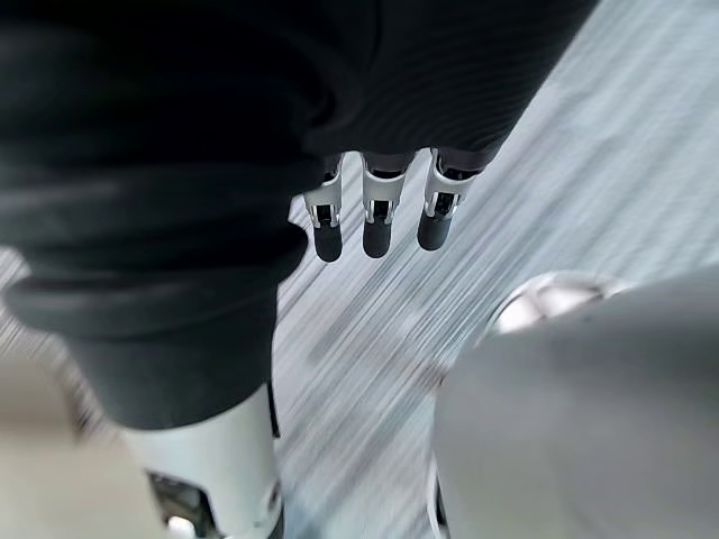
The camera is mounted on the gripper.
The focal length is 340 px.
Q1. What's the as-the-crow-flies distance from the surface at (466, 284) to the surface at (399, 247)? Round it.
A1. 15 cm

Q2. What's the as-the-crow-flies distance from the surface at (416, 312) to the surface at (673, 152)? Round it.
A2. 51 cm

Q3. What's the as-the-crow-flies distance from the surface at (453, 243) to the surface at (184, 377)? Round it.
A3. 62 cm

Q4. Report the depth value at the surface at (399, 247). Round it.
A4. 67 cm

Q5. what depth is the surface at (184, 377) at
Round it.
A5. 7 cm

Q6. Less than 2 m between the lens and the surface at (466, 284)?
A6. Yes

